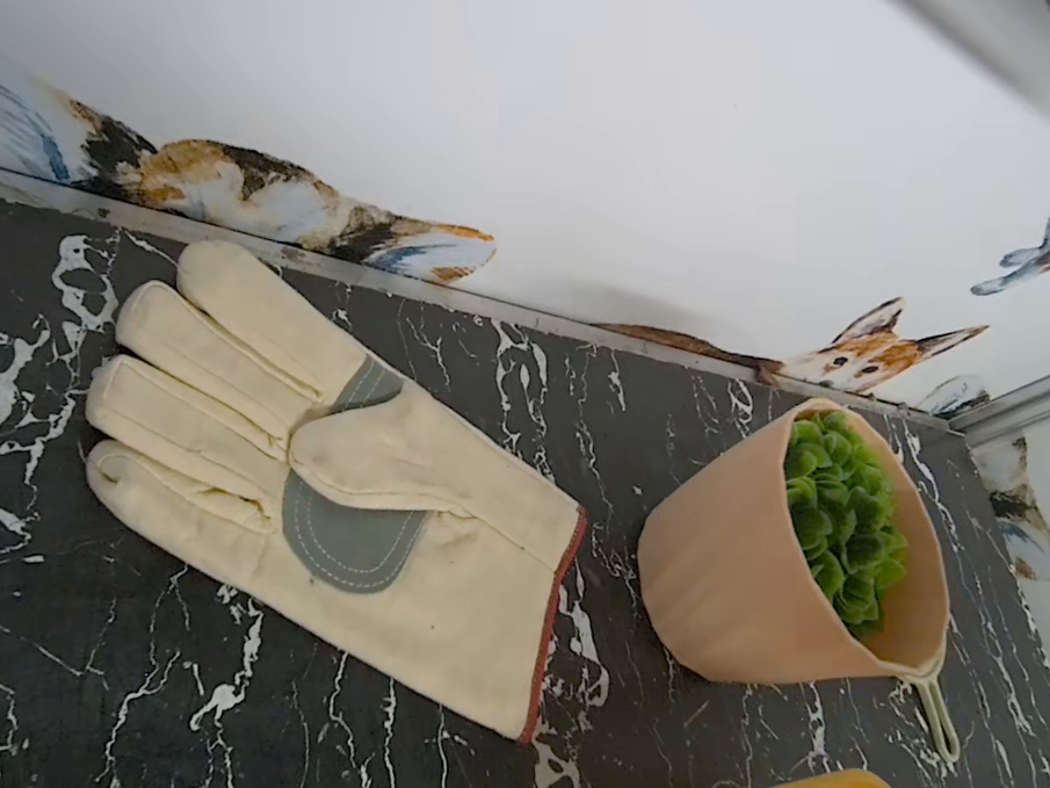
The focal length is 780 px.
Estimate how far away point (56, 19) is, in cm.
30.3
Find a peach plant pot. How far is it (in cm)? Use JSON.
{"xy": [747, 623], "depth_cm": 37.9}
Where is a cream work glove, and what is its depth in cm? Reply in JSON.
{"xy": [283, 463], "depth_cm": 35.1}
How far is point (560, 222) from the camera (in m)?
0.459
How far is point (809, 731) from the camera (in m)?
0.502
